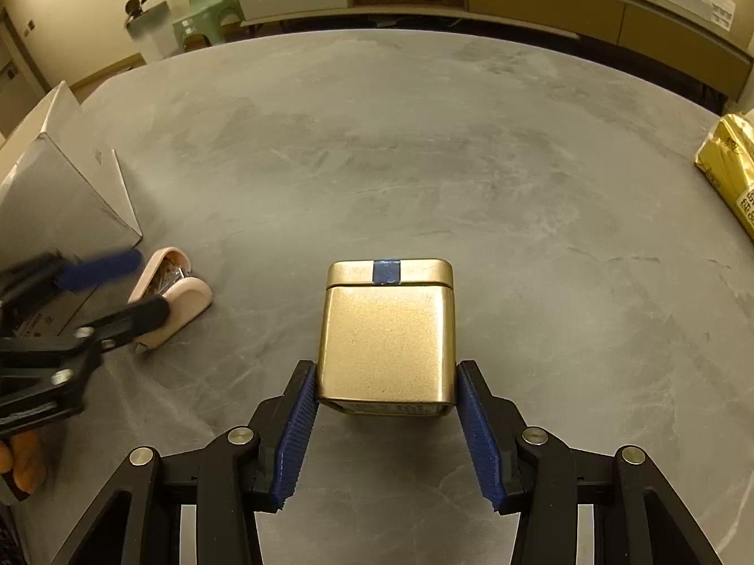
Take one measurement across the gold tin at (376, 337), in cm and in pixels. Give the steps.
True size ≈ 4.6 cm
Opposite edges: (320, 337), (455, 337)
Apparent size = 455 − 320 = 135 px
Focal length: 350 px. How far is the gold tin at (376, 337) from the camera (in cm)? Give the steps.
Distance from the camera = focal length × true size ÷ apparent size = 350 × 4.6 ÷ 135 = 11.9 cm
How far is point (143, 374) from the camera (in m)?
0.168
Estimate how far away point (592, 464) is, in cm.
6.7
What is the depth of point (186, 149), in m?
0.270
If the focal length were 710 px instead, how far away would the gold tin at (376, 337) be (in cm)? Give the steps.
Distance from the camera = focal length × true size ÷ apparent size = 710 × 4.6 ÷ 135 = 24.2 cm
